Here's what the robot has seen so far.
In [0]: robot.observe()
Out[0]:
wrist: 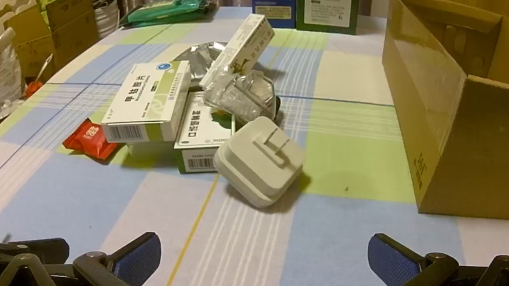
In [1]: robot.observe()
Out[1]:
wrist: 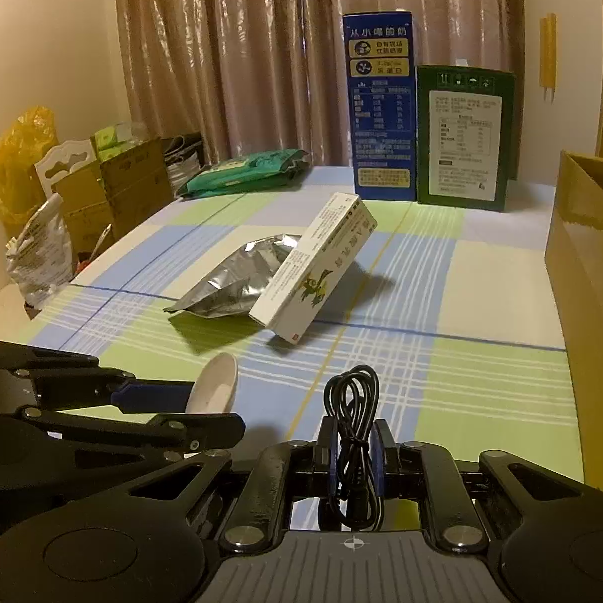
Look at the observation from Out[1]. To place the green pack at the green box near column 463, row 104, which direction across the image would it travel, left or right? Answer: Right
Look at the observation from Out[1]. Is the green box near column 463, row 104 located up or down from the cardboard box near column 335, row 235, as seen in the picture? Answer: Up
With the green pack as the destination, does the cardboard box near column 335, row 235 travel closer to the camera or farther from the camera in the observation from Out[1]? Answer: Farther
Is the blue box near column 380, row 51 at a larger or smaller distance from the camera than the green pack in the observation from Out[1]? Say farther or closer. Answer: Closer
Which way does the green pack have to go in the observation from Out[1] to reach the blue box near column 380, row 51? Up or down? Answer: Up
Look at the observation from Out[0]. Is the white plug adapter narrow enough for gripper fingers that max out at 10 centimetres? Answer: Yes
